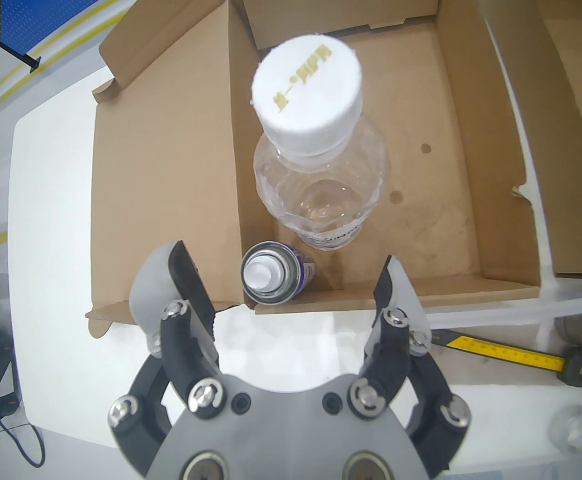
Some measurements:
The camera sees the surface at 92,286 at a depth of 300 mm.
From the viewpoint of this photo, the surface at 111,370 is 291 mm away.
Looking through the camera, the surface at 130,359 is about 284 mm away.
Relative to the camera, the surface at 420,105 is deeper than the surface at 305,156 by 151 mm.
